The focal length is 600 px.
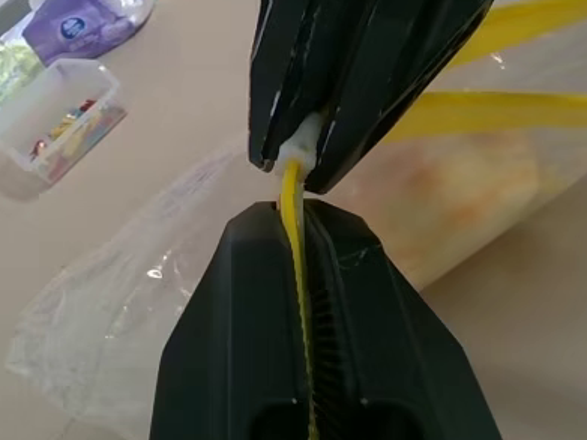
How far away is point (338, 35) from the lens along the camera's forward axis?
0.307 feet

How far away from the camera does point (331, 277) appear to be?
72 millimetres

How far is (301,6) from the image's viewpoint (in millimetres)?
93

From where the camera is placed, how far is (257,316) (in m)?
0.067

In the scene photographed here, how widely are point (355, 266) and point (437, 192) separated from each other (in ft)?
0.397

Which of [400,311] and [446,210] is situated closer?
[400,311]

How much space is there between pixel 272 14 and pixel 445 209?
11.1cm

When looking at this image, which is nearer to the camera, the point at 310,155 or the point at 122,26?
the point at 310,155

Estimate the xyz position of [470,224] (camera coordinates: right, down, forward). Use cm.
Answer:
(5.3, 0.1, 18.8)

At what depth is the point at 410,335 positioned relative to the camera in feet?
0.223

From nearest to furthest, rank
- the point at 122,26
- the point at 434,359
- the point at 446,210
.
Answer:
1. the point at 434,359
2. the point at 446,210
3. the point at 122,26

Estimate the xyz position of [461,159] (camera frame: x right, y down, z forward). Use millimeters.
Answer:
(52, -19, 189)

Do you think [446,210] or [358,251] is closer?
[358,251]

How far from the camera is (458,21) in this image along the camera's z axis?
0.289 ft

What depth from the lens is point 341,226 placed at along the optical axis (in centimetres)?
8.2

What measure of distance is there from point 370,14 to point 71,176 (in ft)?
1.257

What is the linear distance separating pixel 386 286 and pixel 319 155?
2.6cm

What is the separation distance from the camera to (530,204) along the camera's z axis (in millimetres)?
189

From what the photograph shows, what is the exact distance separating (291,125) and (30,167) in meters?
0.413

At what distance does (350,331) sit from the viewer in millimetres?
66

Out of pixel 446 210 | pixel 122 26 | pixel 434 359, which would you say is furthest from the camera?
pixel 122 26

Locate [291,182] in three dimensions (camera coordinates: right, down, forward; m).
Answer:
(0.000, -0.005, 0.082)

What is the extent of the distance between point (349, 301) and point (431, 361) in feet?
0.035
